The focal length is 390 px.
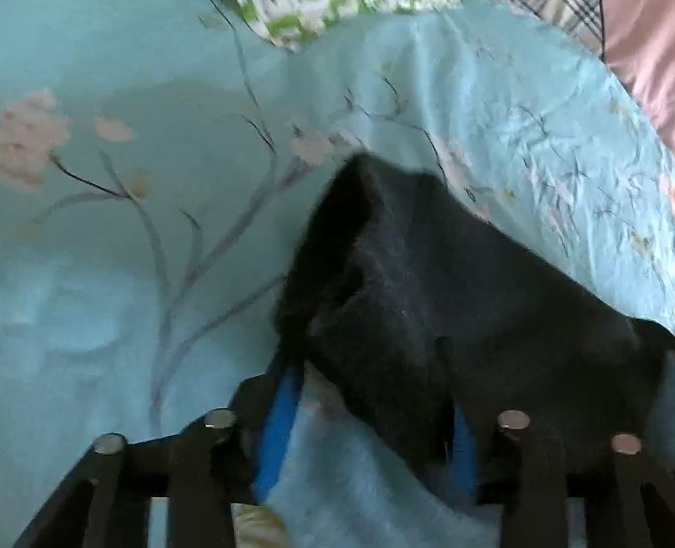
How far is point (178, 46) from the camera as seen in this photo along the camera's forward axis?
0.741 ft

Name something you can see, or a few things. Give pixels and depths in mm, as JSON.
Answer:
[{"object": "bed", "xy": [60, 213], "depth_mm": 145}, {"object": "black pants", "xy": [437, 302], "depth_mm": 161}]

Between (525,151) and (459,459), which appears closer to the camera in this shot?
(459,459)

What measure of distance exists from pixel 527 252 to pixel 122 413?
0.661ft

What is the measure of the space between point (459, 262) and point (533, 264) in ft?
0.171

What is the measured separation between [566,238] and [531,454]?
0.258m

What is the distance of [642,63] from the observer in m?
0.401

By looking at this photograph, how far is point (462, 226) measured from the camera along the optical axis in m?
0.171

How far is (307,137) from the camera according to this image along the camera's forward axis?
8.74 inches

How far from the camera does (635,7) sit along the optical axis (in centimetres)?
34.6

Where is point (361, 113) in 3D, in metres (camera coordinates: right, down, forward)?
(0.016, -0.110, 0.251)

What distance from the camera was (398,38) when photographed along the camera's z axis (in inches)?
13.13

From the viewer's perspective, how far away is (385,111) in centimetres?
26.4

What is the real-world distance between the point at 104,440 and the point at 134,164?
0.474 feet

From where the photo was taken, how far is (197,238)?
16.7 cm

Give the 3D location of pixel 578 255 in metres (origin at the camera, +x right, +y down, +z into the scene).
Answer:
(0.190, -0.012, 0.265)

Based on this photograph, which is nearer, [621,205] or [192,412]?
[192,412]

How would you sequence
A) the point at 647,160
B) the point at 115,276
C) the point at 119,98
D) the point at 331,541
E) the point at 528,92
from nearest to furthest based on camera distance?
the point at 331,541 < the point at 115,276 < the point at 119,98 < the point at 528,92 < the point at 647,160
